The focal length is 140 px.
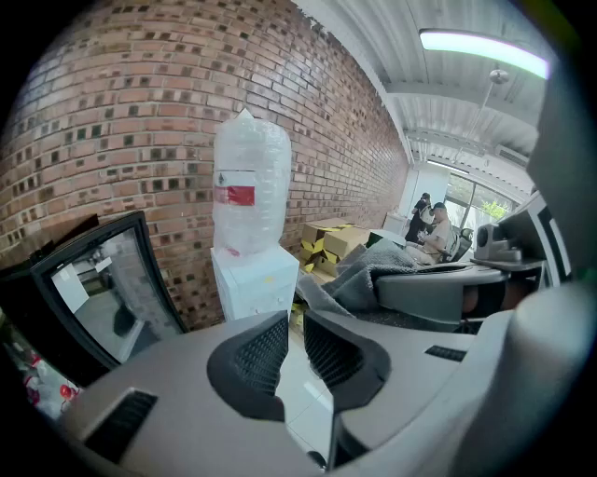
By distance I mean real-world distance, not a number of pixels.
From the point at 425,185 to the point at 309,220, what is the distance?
14.846 feet

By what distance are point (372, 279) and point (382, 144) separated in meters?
2.23

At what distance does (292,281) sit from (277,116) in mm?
821

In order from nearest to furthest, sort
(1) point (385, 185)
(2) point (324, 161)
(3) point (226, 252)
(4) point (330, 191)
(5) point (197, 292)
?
1. (3) point (226, 252)
2. (5) point (197, 292)
3. (2) point (324, 161)
4. (4) point (330, 191)
5. (1) point (385, 185)

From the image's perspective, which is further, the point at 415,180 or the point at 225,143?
the point at 415,180

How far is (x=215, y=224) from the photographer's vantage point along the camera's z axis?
0.42 metres

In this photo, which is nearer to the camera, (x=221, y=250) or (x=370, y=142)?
(x=221, y=250)

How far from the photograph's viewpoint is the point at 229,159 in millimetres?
319

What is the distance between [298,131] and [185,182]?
65.1 centimetres

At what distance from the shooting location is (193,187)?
1.596ft

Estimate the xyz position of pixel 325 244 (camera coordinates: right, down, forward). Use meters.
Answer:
(0.135, 0.045, 0.725)

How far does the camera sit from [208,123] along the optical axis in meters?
0.42

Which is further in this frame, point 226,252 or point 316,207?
point 316,207

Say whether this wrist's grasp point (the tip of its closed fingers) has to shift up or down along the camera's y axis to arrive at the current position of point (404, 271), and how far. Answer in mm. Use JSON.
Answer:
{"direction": "up", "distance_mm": 22}

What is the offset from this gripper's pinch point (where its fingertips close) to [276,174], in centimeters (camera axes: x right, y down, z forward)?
(-7.3, -23.0, 27.2)

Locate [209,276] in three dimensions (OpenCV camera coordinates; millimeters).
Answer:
(-495, 223, 683)

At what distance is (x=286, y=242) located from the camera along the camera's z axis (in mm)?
1024

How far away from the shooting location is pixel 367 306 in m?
0.11

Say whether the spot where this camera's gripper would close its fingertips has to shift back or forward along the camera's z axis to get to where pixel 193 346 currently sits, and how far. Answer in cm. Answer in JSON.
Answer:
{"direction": "back", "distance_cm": 5.9}

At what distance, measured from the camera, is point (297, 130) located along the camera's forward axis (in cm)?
70.5

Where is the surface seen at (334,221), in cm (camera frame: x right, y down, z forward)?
(24.2, -10.2, 95.2)

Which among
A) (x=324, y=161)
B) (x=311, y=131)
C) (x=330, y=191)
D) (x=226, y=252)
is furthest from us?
(x=330, y=191)

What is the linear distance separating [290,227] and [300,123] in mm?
676

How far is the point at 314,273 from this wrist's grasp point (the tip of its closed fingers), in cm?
64.4

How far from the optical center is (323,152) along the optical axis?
911mm

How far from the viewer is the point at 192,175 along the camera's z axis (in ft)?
1.52

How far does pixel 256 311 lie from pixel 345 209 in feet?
4.24
